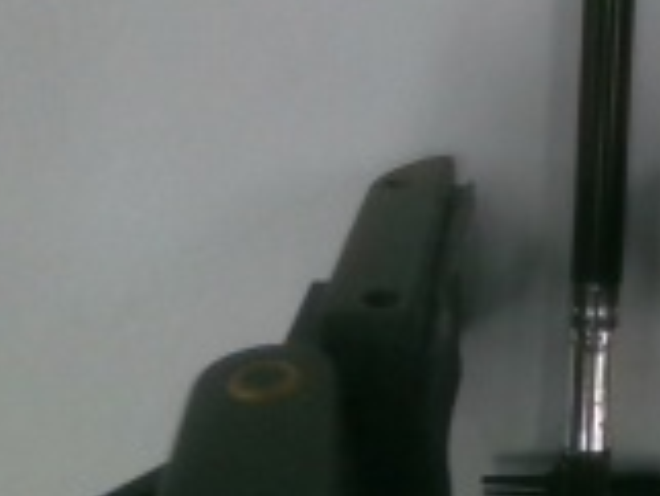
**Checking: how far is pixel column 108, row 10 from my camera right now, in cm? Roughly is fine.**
around 11 centimetres

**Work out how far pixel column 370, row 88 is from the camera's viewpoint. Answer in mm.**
around 105 millimetres

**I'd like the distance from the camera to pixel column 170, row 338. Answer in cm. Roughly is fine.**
around 12 centimetres

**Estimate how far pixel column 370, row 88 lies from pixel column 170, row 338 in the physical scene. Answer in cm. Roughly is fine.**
around 4 centimetres

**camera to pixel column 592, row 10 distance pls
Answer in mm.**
around 97 millimetres

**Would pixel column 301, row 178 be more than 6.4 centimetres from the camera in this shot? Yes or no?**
yes

